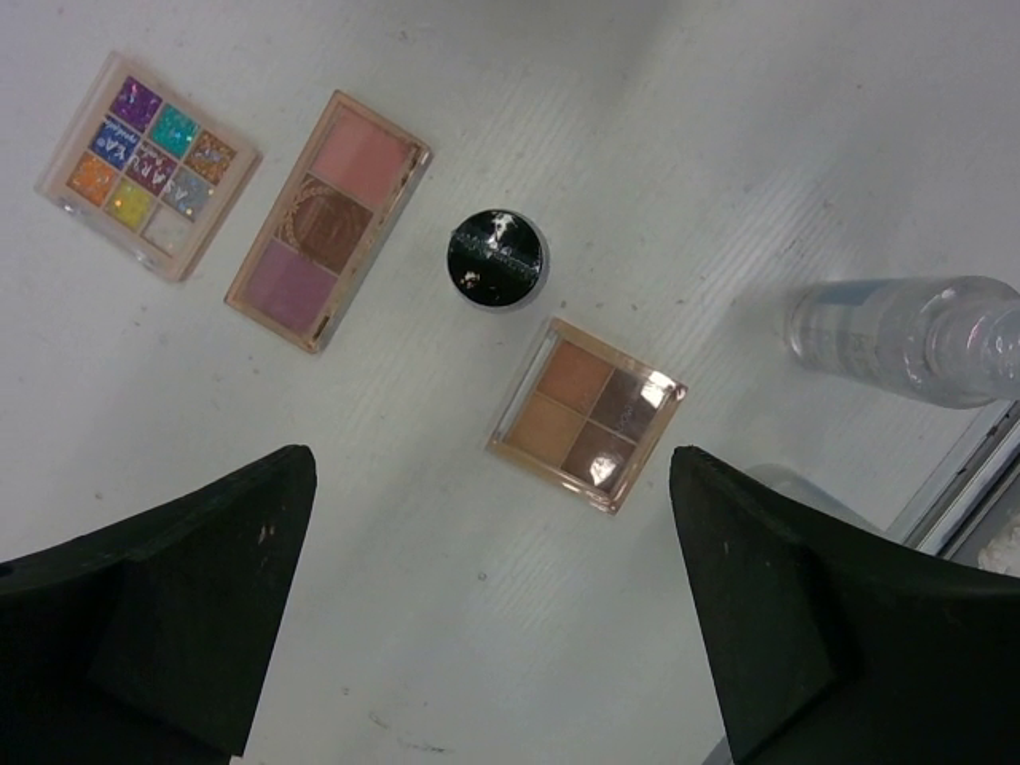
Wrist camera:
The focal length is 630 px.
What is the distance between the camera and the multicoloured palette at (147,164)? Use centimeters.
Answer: 27.1cm
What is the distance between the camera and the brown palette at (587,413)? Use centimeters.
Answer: 27.9cm
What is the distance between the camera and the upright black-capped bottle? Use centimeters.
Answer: 18.9cm
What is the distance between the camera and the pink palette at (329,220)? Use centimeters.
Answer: 26.9cm
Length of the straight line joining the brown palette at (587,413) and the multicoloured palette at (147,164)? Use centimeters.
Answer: 22.3cm
